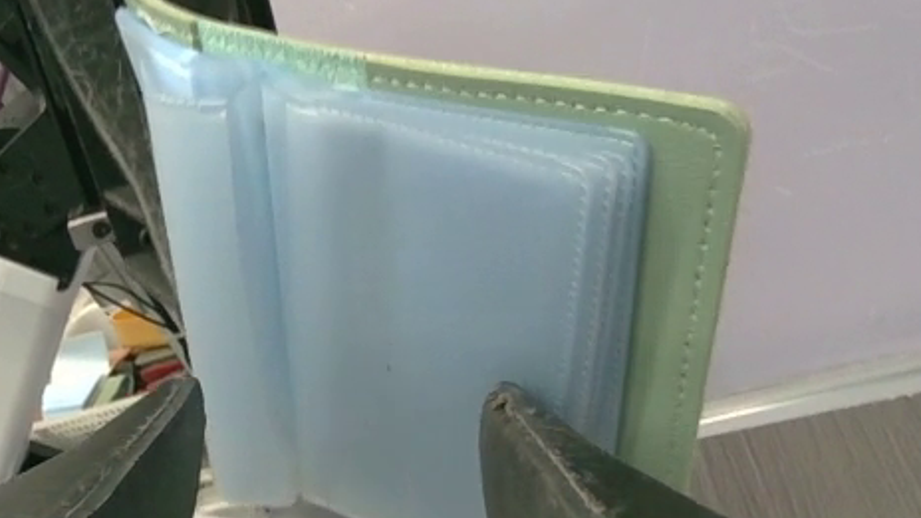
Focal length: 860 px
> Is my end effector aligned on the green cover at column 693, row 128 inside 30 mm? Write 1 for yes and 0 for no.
0
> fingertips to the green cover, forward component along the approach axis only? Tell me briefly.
Close to 8 mm.
